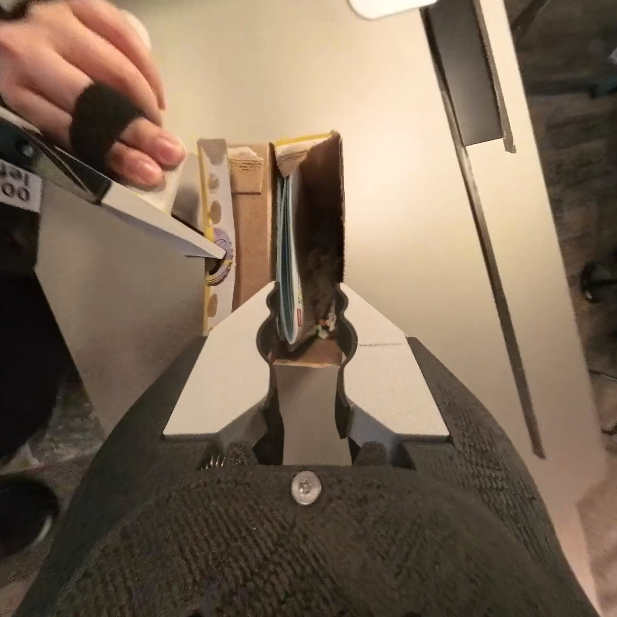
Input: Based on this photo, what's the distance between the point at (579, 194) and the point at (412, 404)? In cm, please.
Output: around 234.1 centimetres
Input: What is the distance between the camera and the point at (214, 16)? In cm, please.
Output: around 31.6 centimetres
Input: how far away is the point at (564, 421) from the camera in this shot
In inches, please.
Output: around 19.1 inches
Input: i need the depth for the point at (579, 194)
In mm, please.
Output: around 1584 millimetres
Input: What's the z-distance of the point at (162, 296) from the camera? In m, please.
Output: around 0.302 metres
